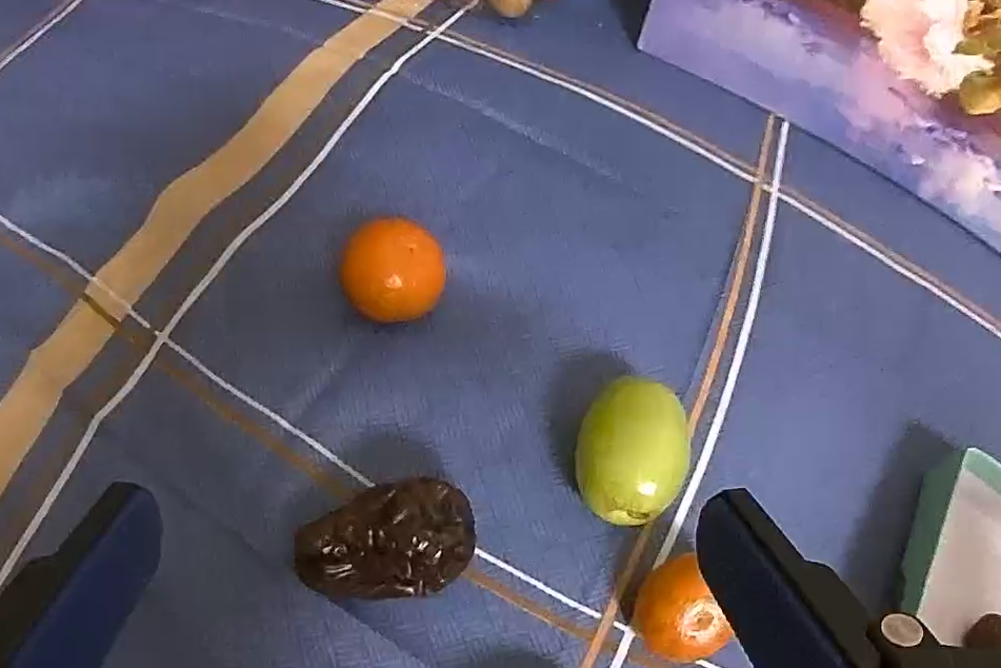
Input: Measure the width of the orange at pixel (x=392, y=276) from the image. Round it.
Output: The orange at pixel (x=392, y=276): about 4 cm.
Input: depth check: the dark wrinkled fruit at pixel (x=403, y=538) vs the orange at pixel (x=392, y=276), which is farther
Output: That would be the orange.
